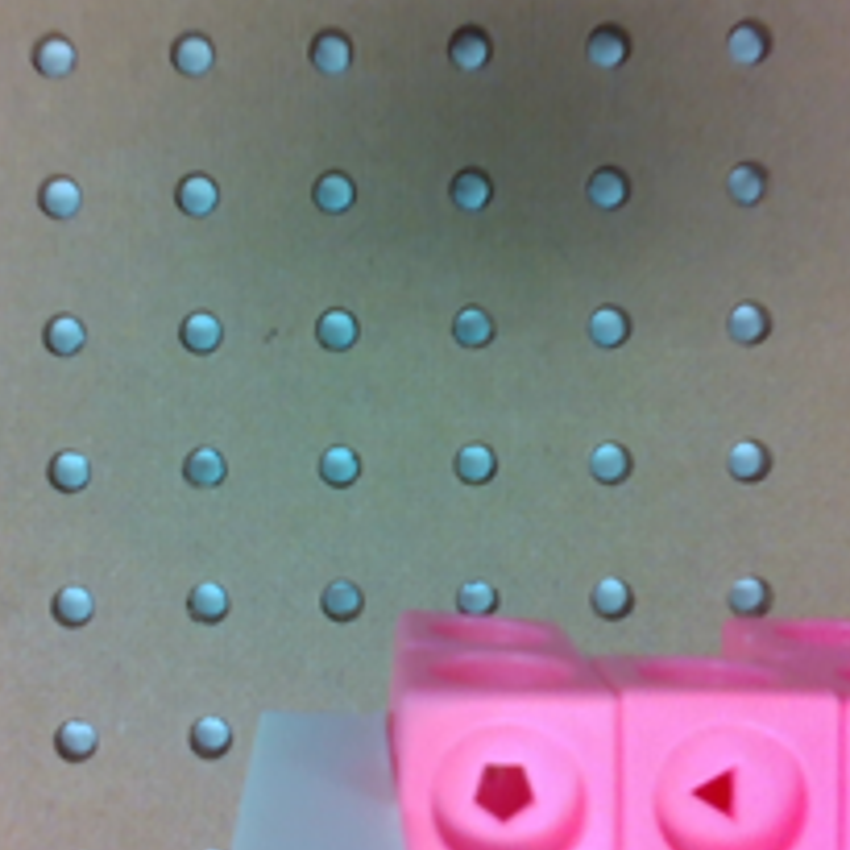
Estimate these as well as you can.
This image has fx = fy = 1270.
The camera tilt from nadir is 4 deg.
